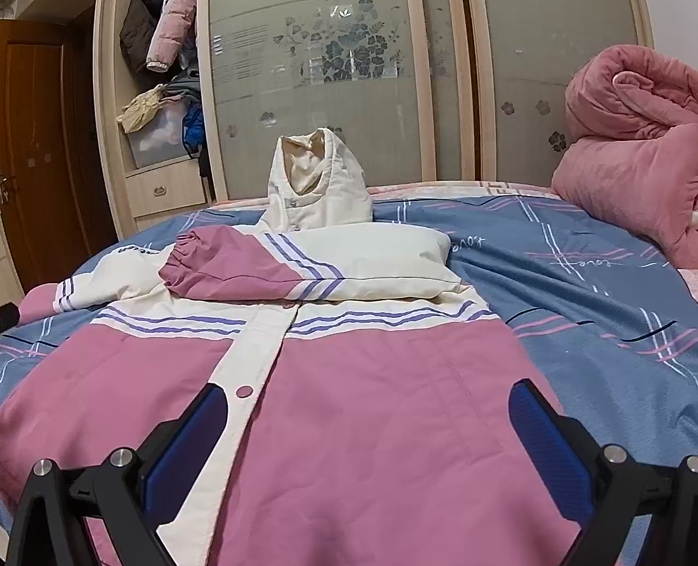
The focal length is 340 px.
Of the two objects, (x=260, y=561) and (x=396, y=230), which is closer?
(x=260, y=561)

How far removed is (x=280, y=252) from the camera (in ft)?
1.612

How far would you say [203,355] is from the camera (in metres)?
0.321

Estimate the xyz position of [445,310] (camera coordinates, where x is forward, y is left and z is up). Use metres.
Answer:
(0.356, -0.105, -0.030)

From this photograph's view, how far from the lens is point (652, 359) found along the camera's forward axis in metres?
0.229

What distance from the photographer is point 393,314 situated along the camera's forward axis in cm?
36.3

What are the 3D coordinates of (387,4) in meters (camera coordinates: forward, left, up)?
(0.865, -0.113, 0.965)

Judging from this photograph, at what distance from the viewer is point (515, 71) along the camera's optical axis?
0.918 meters

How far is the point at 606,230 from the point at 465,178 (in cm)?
65.8

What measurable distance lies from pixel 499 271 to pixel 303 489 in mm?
399

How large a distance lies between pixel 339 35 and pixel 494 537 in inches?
50.56

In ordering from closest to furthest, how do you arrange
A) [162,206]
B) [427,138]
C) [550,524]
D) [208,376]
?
[550,524] < [208,376] < [427,138] < [162,206]

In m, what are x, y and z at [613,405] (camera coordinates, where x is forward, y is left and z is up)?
(0.203, -0.218, -0.102)

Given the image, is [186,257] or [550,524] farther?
[186,257]

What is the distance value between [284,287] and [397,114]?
2.948 ft

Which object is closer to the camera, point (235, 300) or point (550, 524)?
point (550, 524)

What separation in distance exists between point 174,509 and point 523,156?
1315 mm

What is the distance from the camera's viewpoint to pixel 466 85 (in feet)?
3.267

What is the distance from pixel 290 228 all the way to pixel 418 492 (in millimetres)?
512

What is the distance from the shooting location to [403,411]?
225mm

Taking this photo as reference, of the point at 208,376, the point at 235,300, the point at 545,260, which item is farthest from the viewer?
the point at 545,260

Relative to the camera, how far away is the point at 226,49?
0.970 meters

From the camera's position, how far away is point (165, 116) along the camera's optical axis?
1158 millimetres
